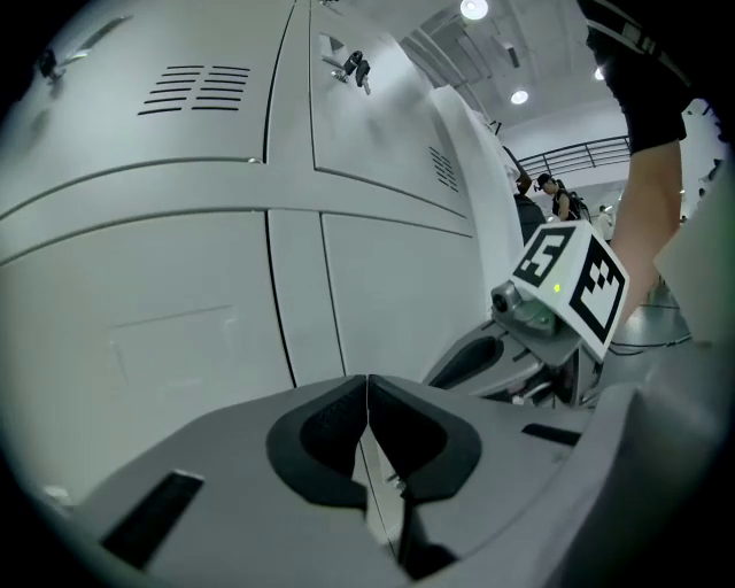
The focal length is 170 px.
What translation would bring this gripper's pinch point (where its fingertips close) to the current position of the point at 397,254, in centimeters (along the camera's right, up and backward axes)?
(1.9, 8.6, -3.6)

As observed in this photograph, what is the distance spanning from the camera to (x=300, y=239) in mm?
96

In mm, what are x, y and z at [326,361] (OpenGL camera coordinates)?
(-25, -44, -104)

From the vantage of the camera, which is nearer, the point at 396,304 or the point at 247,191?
the point at 247,191

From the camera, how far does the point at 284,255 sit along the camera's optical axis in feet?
0.296

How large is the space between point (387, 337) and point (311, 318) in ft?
0.212

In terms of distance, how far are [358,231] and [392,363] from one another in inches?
4.27

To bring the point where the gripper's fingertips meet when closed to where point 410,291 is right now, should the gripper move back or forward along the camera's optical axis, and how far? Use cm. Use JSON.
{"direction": "forward", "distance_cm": 4.5}

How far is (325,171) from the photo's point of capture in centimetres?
10.7

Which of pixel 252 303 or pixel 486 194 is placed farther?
pixel 486 194

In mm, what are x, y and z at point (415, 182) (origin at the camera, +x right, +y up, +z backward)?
(54, 123, -171)

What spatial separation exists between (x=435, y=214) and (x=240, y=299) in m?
0.212

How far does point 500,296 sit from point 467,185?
0.899 ft

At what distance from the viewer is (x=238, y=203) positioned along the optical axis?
0.074 meters

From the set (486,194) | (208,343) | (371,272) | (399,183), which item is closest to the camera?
(208,343)

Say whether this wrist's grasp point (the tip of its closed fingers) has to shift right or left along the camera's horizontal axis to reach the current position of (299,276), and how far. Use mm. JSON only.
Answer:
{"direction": "left", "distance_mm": 46}

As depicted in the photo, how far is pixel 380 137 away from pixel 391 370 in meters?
0.224

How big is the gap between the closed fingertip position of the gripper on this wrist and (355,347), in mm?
23

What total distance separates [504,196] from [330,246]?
0.486 m

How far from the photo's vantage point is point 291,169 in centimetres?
9.1

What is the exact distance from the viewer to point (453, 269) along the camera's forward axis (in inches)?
8.33

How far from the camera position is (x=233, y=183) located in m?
0.071

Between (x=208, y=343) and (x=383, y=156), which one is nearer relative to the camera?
(x=208, y=343)

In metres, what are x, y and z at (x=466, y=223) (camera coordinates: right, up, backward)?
(0.169, 0.117, -0.259)

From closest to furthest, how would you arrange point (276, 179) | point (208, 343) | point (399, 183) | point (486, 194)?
point (208, 343), point (276, 179), point (399, 183), point (486, 194)

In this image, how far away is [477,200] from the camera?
0.275 meters

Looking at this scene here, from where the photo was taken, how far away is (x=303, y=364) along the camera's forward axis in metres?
0.095
